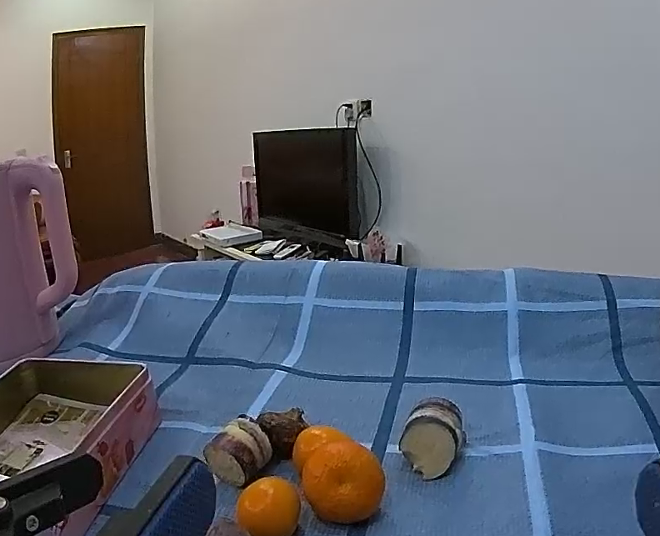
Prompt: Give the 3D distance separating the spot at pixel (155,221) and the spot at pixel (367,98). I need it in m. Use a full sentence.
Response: The Euclidean distance from the spot at pixel (155,221) to the spot at pixel (367,98) measures 3.17 m.

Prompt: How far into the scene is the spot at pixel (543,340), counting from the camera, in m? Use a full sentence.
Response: The camera is separated from the spot at pixel (543,340) by 0.46 m.

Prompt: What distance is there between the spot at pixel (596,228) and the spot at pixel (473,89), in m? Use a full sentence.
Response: A string stretched from the spot at pixel (596,228) to the spot at pixel (473,89) would measure 0.62 m.

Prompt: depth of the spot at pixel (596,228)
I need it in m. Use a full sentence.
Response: The range from the camera to the spot at pixel (596,228) is 1.31 m.

